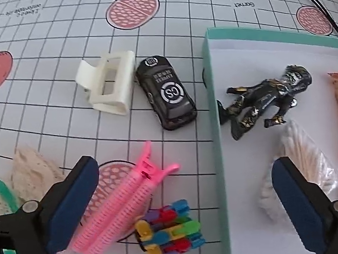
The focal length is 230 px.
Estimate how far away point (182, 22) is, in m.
0.247
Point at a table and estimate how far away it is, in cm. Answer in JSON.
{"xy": [43, 48], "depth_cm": 21.9}
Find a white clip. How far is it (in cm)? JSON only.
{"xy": [108, 87], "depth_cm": 17.7}
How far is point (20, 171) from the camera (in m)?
0.123
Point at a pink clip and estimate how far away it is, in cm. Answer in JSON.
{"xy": [125, 205], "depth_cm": 14.1}
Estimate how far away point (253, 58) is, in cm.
22.7
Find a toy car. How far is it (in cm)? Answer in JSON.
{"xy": [166, 97], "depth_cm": 17.4}
